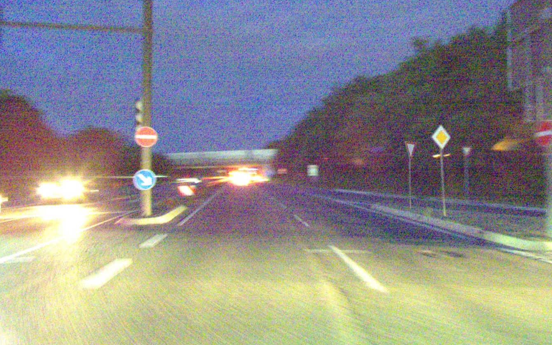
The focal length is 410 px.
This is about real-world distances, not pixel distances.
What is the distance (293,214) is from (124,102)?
7348 mm

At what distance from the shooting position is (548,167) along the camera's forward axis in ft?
75.6

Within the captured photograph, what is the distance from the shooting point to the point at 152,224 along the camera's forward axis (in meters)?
11.8

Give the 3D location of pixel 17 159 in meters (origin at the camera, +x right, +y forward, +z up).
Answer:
(-27.28, 45.25, 1.42)

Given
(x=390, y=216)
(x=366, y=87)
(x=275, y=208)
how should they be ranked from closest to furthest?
(x=390, y=216), (x=275, y=208), (x=366, y=87)

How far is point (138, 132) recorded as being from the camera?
12.5 m

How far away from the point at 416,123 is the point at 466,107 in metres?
4.26

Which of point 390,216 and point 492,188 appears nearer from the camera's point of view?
point 390,216

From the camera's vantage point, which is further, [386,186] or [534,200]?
[386,186]

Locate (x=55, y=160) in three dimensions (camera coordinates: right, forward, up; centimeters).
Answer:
(-2857, 5534, 153)

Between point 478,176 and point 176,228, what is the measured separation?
23.7 metres

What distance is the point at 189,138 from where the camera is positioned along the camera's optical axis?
12.8 metres

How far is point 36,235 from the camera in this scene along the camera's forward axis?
35.4 feet

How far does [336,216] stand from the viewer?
15267 millimetres

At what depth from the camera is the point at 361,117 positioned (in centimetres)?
4275

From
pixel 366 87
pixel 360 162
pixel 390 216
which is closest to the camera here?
pixel 390 216

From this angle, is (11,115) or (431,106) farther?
(11,115)

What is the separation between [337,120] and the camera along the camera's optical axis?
5639cm

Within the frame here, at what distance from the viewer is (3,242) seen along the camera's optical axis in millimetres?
9793

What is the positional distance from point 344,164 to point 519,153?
94.2 feet

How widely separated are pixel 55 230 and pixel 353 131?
42507mm

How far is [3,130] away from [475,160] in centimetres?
4477

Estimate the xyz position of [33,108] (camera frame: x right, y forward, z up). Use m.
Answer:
(-27.46, 48.20, 7.05)
